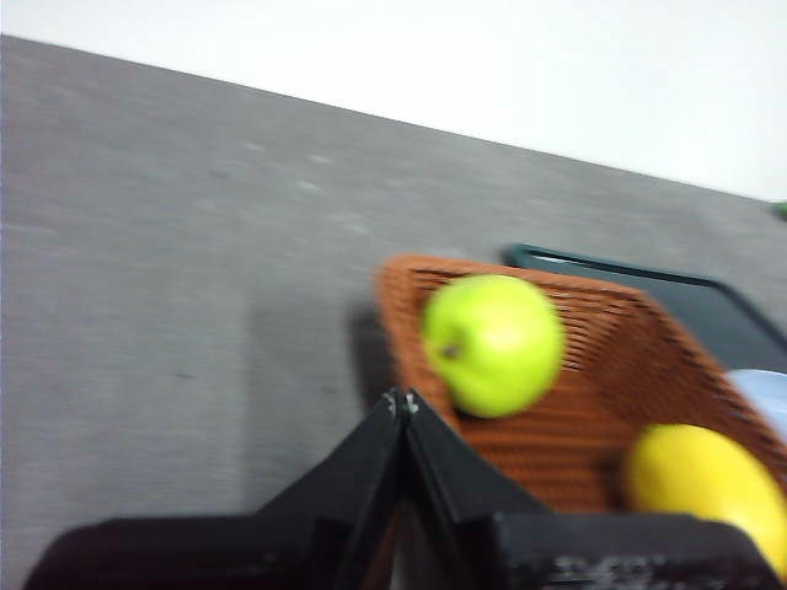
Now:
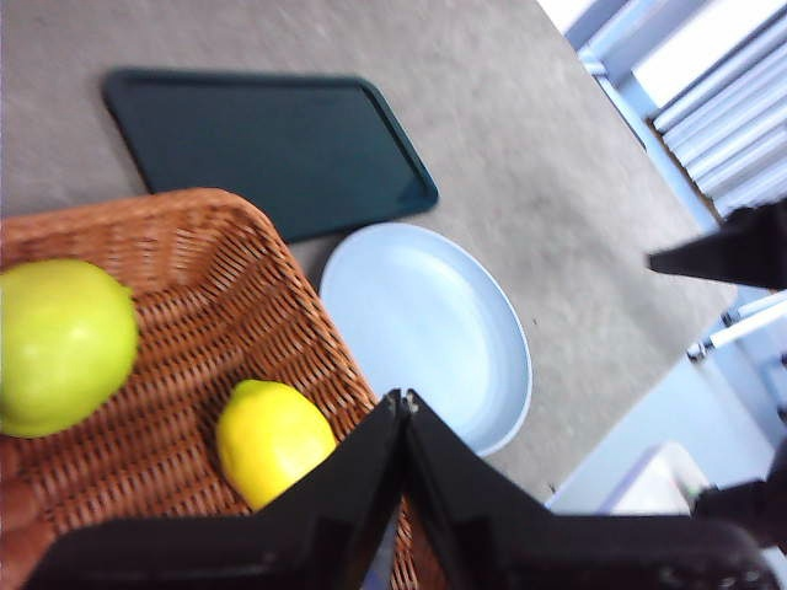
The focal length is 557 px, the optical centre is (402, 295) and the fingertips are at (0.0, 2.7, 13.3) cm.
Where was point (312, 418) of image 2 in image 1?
[751, 465]
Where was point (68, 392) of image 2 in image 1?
[515, 357]
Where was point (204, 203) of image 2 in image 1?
[607, 287]
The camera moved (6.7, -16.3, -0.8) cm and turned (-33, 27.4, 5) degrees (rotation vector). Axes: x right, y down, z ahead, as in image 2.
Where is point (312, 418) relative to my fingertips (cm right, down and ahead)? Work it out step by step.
Same point in image 1: (751, 465)
Lens distortion: small
With the camera's turn undone = (751, 465) rotated by (33, -27.4, -5) degrees = (441, 112)
Shift in y = 112 - 418 = -306 px
Pixels from centre = 112 - 295 = -183 px
Depth = (focal length · move down - pixels from centre · move ahead) / shift = (557 · (-16.3) - (-183) · (-0.8)) / (-306) = (-9079.1 - 146.4) / (-306) = -9225.5 / (-306) = 30.1 cm
Right of the camera = (x - centre x) · depth / focal length = (312 - 402) · 30.1 / 557 = -4.9 cm
Down from the camera = (y - centre y) · depth / focal length = (418 - 295) · 30.1 / 557 = 6.6 cm
Offset = (right, down, depth) - fingertips = (-4.9, 6.6, 30.1) - (0.0, 2.7, 13.3) = (-4.9, 3.9, 16.8) cm
Between the fingers? no
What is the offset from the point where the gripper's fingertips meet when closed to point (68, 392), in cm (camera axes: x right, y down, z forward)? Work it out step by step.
Same point in image 1: (515, 357)
Lens distortion: small
With the camera's turn undone = (515, 357) rotated by (33, -27.4, -5) degrees = (222, 7)
Shift in y = 7 - 392 = -385 px
Pixels from centre = 7 - 295 = -288 px
Depth = (focal length · move down - pixels from centre · move ahead) / shift = (557 · (-16.3) - (-288) · (-0.8)) / (-385) = (-9079.1 - 230.4) / (-385) = -9309.5 / (-385) = 24.2 cm
Right of the camera = (x - centre x) · depth / focal length = (68 - 402) · 24.2 / 557 = -14.5 cm
Down from the camera = (y - centre y) · depth / focal length = (392 - 295) · 24.2 / 557 = 4.2 cm
Offset = (right, down, depth) - fingertips = (-14.5, 4.2, 24.2) - (0.0, 2.7, 13.3) = (-14.5, 1.5, 10.9) cm
Between the fingers? no
